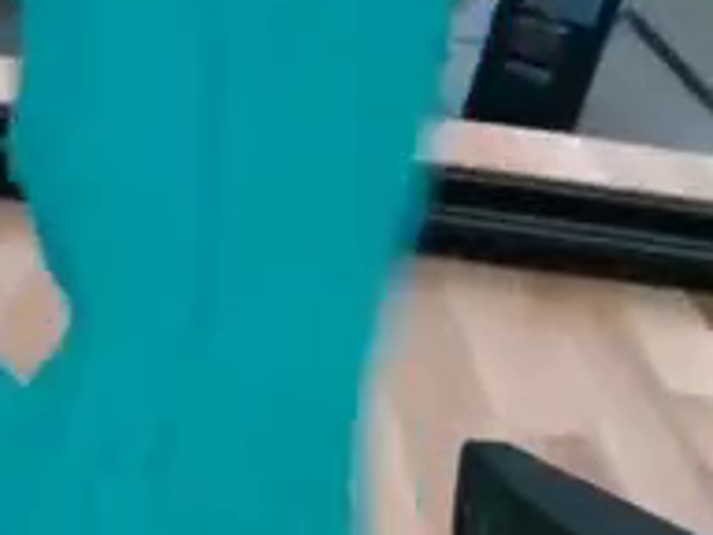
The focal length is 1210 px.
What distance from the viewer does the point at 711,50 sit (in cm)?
361.3

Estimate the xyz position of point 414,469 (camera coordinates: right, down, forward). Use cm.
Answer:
(2.0, 7.9, 47.5)

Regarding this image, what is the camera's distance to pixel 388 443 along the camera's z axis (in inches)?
19.09

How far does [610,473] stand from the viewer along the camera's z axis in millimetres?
505

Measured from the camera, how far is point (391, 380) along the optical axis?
0.525 meters

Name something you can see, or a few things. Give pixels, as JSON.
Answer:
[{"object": "hanging strip", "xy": [213, 206]}]

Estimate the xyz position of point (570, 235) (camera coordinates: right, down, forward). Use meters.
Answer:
(0.106, -0.016, 0.655)

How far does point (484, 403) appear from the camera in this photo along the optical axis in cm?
52.5

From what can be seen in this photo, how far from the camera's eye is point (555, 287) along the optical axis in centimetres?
62.9

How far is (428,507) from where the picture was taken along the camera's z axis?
457mm

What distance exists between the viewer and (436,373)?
536 millimetres
